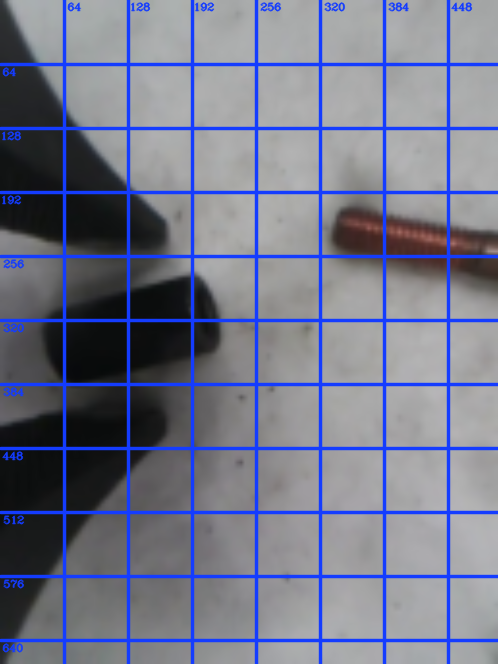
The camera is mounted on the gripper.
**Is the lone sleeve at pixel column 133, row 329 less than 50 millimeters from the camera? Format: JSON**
{"answer": false}

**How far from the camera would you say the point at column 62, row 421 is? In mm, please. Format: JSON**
{"answer_mm": 107}

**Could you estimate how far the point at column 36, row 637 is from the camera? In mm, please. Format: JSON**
{"answer_mm": 130}

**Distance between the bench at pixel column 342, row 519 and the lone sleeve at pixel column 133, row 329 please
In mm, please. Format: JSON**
{"answer_mm": 63}

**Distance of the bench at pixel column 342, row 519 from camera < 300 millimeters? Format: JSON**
{"answer": true}

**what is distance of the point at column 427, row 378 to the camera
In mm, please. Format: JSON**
{"answer_mm": 112}

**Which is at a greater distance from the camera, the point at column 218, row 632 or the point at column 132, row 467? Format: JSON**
{"answer": "point at column 218, row 632"}

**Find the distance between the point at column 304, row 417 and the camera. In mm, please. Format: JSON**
{"answer_mm": 117}

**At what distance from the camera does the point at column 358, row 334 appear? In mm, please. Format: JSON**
{"answer_mm": 115}

